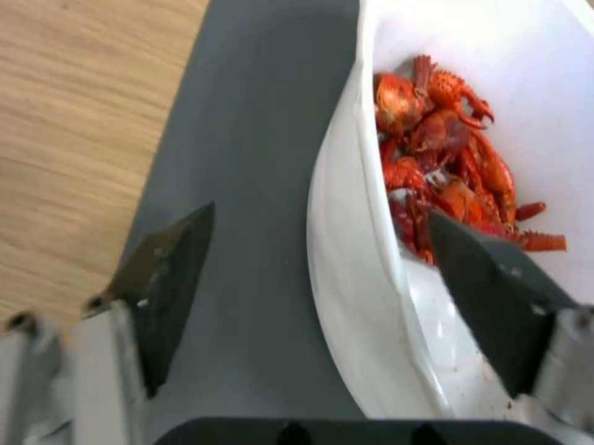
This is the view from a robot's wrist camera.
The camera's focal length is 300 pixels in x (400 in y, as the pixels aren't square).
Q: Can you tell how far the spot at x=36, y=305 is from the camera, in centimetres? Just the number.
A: 13.7
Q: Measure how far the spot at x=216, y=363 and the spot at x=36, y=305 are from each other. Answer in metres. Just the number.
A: 0.085
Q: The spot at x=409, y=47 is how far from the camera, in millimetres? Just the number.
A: 196
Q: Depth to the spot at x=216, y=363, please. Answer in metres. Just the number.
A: 0.158
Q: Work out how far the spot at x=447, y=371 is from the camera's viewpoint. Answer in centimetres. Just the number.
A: 19.5
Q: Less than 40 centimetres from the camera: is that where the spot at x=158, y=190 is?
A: yes
